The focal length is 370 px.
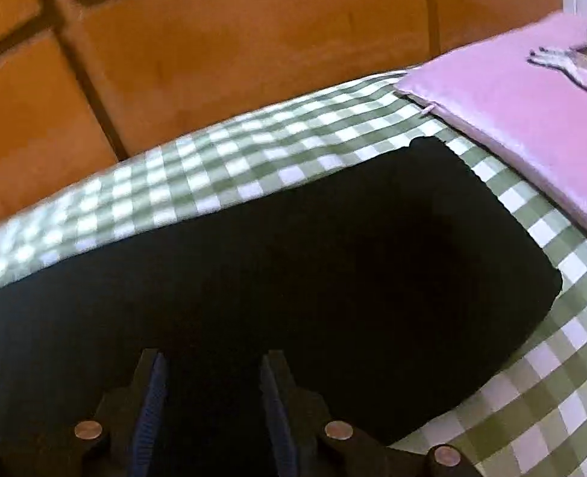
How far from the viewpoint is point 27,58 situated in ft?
0.75

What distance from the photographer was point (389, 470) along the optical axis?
0.06 metres

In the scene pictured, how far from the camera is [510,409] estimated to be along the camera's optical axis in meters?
0.12

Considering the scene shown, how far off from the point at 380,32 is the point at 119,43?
0.27 meters

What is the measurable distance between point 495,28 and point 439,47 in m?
0.13

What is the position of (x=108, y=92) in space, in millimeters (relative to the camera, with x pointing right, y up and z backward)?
(-157, 133, -284)

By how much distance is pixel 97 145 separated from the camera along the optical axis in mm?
307

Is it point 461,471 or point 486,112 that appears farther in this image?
point 486,112

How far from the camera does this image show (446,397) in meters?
0.13

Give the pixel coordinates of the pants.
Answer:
(281, 273)

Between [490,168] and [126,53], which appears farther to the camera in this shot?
[126,53]

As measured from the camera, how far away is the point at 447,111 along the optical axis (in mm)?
239

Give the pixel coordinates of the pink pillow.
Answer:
(583, 129)

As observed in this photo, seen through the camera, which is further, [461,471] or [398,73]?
[398,73]

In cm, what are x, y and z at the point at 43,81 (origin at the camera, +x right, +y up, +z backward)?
(-20.5, 14.2, -24.8)

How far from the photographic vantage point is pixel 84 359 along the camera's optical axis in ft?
0.51

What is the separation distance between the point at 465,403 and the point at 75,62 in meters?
0.35

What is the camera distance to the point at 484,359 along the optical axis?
0.440 ft

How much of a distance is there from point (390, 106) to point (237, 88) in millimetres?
146
